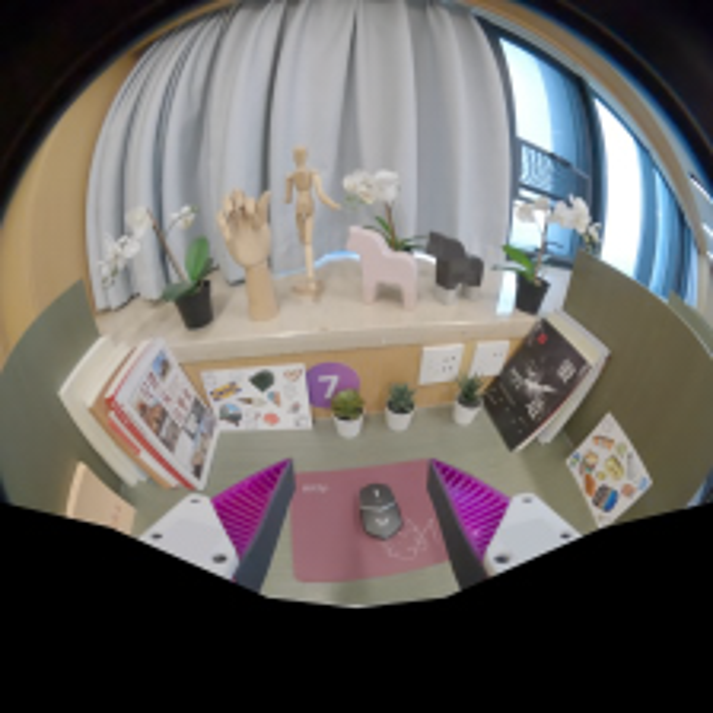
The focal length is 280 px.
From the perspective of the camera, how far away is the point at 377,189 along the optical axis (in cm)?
49.2

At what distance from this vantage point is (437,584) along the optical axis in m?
0.295

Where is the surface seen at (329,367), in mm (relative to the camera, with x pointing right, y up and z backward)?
(-52, -23, -522)

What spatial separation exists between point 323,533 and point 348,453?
172 mm

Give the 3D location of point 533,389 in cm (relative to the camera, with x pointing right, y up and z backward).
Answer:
(36.4, -7.1, -49.0)

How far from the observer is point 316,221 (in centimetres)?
74.9

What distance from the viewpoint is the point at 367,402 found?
0.583 metres

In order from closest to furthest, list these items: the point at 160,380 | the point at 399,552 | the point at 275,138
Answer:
the point at 399,552
the point at 160,380
the point at 275,138

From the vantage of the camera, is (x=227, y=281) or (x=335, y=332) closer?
(x=335, y=332)

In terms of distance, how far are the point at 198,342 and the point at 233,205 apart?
0.830 ft

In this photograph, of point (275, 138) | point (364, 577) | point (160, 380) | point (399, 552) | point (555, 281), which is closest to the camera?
point (364, 577)

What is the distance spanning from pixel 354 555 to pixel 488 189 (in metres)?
1.005

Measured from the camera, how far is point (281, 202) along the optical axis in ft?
2.084

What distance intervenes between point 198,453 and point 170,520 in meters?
0.462

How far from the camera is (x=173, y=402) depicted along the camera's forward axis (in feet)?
1.378

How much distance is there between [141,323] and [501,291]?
94.3 cm

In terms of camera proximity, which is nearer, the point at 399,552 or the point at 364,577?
the point at 364,577

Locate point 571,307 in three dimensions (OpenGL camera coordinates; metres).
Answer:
(0.482, 0.109, -0.480)

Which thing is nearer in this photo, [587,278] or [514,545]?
[514,545]

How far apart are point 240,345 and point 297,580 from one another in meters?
0.410

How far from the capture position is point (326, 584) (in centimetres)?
30.4

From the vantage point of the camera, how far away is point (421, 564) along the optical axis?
1.070ft

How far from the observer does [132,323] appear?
549mm
